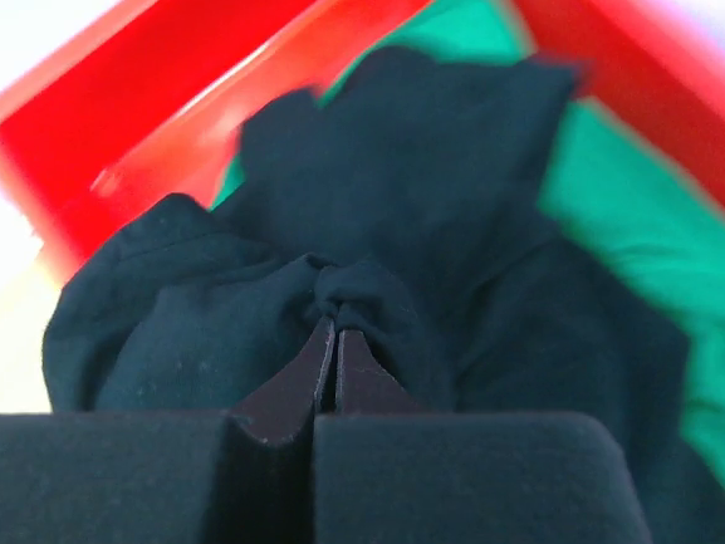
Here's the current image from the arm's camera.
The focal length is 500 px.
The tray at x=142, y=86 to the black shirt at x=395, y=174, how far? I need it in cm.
15.7 cm

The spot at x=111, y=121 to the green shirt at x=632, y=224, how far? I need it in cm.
29.0 cm

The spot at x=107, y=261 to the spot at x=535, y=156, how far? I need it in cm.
19.0 cm

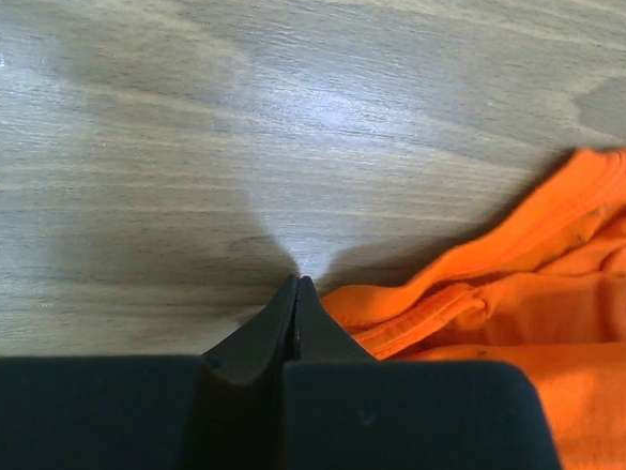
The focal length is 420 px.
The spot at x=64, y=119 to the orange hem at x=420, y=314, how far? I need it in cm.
13.3 cm

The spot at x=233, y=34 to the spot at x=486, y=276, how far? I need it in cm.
13.7 cm

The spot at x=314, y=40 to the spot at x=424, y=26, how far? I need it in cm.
4.1 cm

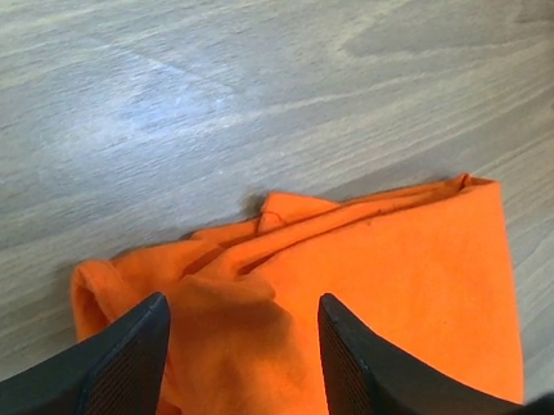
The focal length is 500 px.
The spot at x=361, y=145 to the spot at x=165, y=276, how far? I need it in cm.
11.5 cm

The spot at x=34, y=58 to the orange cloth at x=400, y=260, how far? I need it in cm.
16.3 cm

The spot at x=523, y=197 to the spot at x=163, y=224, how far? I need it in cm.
23.5 cm

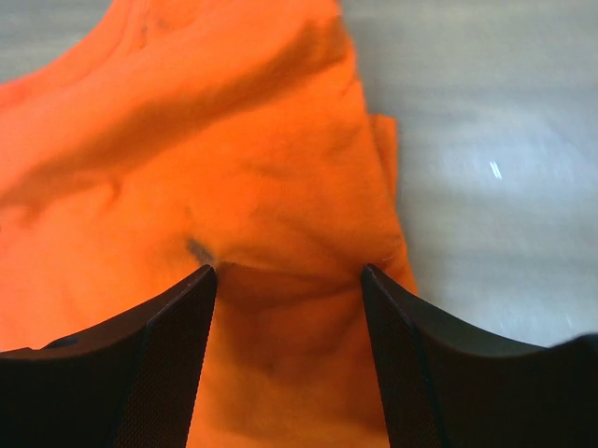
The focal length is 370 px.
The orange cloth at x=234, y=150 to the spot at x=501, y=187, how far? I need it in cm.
10.5 cm

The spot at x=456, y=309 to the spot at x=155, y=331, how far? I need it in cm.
11.7 cm

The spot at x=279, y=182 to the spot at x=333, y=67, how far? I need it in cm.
4.9 cm

